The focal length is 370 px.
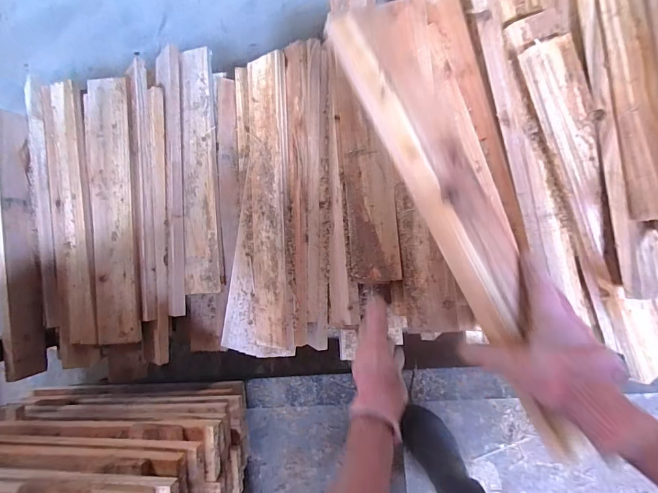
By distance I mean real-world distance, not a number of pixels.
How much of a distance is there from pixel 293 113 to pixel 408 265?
31.0 cm

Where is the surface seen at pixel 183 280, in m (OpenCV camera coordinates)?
(-0.266, 0.063, 0.658)

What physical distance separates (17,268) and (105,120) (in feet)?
1.028

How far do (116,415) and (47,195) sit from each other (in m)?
0.433

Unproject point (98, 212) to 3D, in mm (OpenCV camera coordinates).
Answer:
(-422, -62, 645)

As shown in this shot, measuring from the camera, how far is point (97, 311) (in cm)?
63.4

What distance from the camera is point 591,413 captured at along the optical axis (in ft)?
1.076

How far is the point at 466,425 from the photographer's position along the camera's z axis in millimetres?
846

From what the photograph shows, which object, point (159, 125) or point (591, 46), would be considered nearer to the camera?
point (591, 46)

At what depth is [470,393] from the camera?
737 mm

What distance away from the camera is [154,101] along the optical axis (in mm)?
663

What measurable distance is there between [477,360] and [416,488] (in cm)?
63.3

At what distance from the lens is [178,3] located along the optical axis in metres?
0.981

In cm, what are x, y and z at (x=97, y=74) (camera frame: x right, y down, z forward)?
(-63.2, -47.0, 96.3)

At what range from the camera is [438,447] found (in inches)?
30.57

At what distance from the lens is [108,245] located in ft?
2.105

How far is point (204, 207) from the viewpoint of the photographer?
672 mm

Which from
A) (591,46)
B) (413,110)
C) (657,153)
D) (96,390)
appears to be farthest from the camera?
(96,390)

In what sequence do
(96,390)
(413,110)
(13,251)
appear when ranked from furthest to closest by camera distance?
(96,390) > (13,251) > (413,110)

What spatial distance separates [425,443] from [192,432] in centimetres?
50.3

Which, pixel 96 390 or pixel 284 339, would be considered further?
pixel 96 390

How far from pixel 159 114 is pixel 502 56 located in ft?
1.852

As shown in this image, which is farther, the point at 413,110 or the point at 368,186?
the point at 368,186
